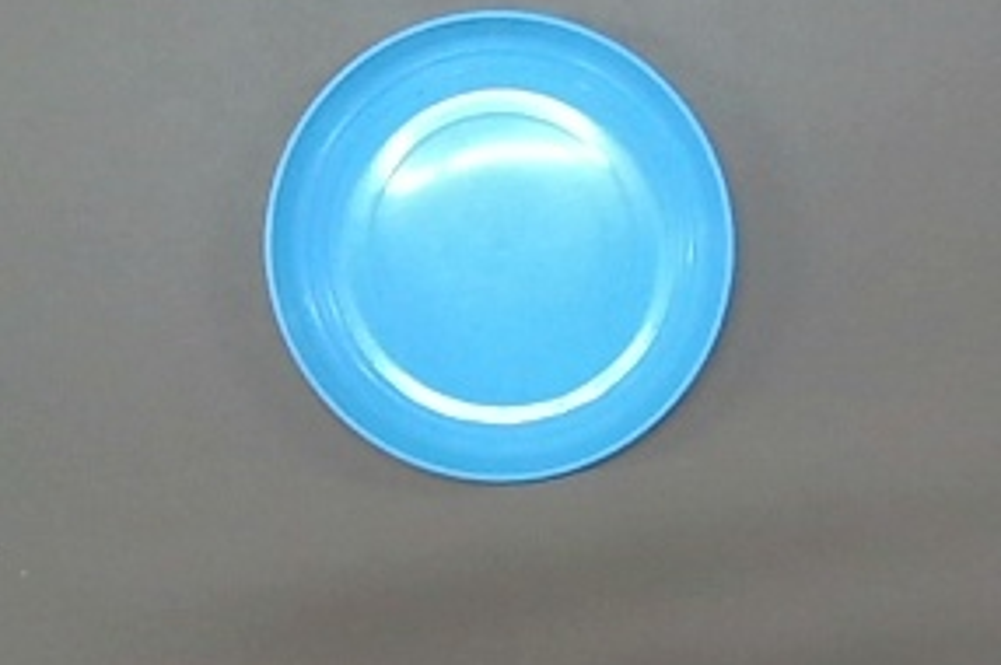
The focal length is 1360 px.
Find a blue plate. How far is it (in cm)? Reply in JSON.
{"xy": [502, 211], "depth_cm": 59.2}
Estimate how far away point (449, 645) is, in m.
0.622
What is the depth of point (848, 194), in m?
0.599
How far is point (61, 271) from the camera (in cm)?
60.2
